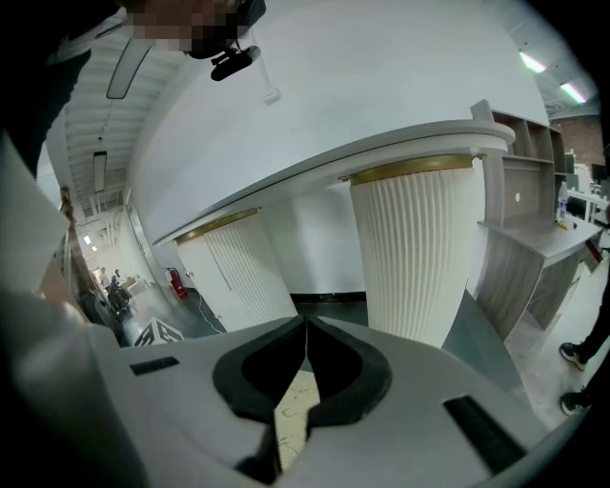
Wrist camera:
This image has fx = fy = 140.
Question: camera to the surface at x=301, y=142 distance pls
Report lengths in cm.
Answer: 64 cm.

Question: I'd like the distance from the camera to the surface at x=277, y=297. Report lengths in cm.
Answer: 65 cm.

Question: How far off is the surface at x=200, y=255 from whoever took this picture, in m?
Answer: 0.43 m.

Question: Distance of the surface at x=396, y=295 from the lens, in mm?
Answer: 282 mm.

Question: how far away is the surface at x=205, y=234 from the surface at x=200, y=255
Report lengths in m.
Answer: 0.08 m.

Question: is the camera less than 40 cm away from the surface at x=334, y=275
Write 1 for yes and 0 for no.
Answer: 0

